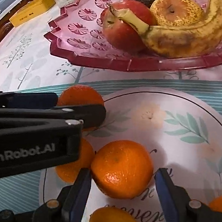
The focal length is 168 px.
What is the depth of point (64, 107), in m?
0.109
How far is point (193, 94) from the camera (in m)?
0.156
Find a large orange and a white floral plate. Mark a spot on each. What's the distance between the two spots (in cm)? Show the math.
Large orange: at (122, 169), depth ~ 10.8 cm
White floral plate: at (217, 131), depth ~ 13.4 cm
Difference in the image plane ~ 9.0 cm
Depth difference = 13.4 - 10.8 = 2.6 cm
Distance = sqrt(difference in the image plane**2 + depth difference**2) = sqrt(9.0**2 + 2.6**2) = 9.4 cm
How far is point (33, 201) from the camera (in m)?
0.150
